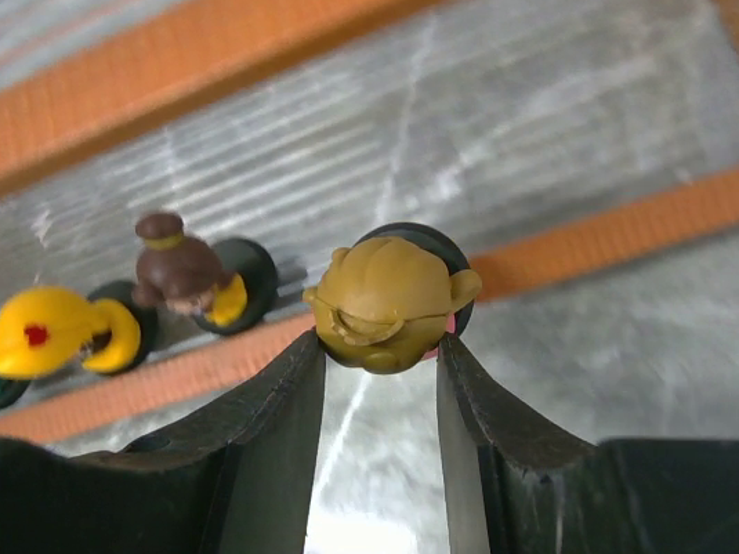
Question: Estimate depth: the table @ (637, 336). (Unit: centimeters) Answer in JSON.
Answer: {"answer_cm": 22.0}

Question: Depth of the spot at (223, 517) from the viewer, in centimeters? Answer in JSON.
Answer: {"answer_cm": 6.6}

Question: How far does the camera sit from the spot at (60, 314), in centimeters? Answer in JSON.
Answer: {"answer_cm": 21.8}

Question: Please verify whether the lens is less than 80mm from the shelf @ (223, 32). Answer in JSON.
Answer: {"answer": false}

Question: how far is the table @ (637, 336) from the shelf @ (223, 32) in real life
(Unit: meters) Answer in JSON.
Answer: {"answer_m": 0.194}

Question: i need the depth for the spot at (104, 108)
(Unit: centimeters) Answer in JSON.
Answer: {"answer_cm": 11.1}

